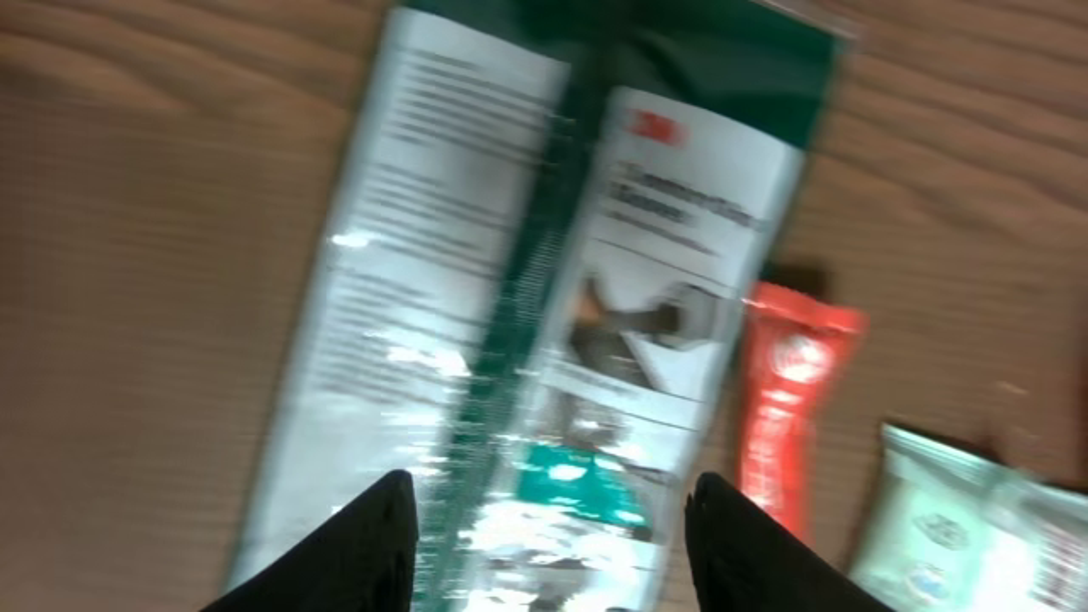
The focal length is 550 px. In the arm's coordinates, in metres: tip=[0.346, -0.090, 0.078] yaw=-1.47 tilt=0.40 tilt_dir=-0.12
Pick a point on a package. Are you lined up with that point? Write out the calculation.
Package: pixel (575, 162)
Where the gripper would land: (520, 392)
Gap right in the picture ≈ 0.017 m
Gap up in the picture ≈ 0.075 m
Picture right, in the arm's axes = (cos(yaw), sin(yaw)) = (cos(-1.47), sin(-1.47)) = (0.101, -0.995)
Picture up, in the arm's axes = (-sin(yaw), cos(yaw)) = (0.995, 0.101)
Move = gap right * picture right + gap up * picture up = 0.017 * (0.101, -0.995) + 0.075 * (0.995, 0.101) = (0.076, -0.009) m
New position = tip + move = (0.346, -0.090) + (0.076, -0.009) = (0.422, -0.099) m
Distance to move = sqrt(0.076^2 + (-0.009)^2) = 0.077 m
Lined up (within 0.02 m)? 0.077 >= 0.02, so no
